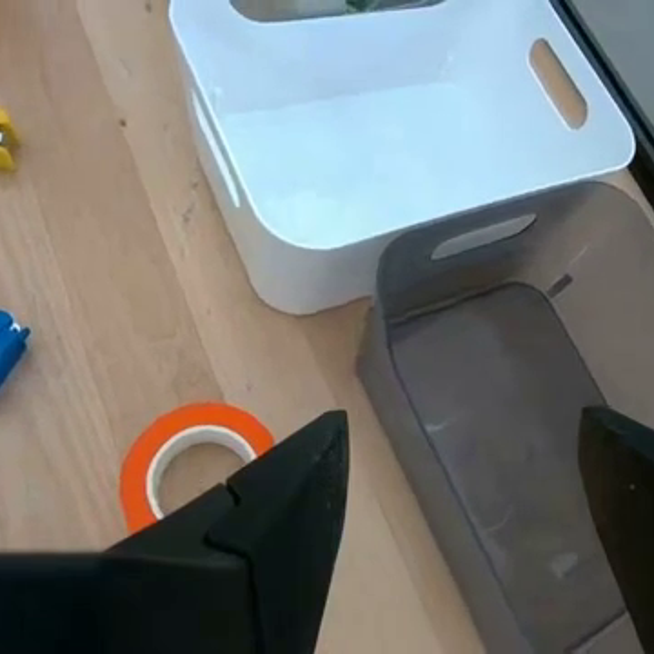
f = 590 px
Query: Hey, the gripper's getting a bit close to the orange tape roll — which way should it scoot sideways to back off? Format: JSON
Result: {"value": "right"}
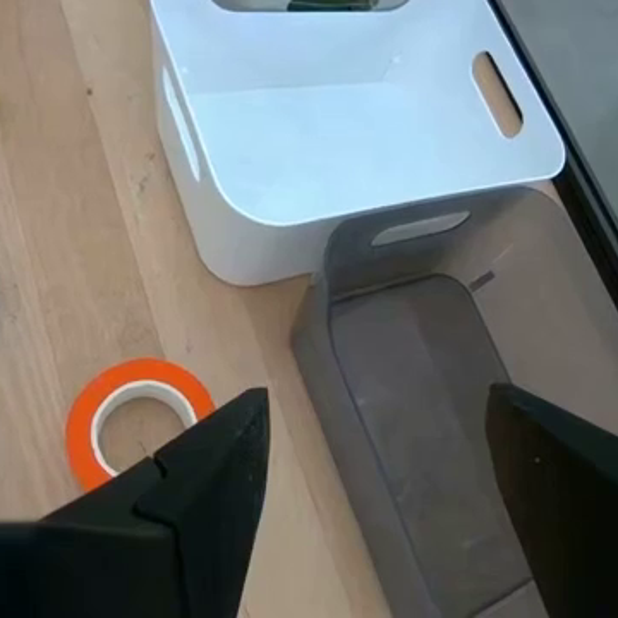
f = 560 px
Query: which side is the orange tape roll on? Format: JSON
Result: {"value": "left"}
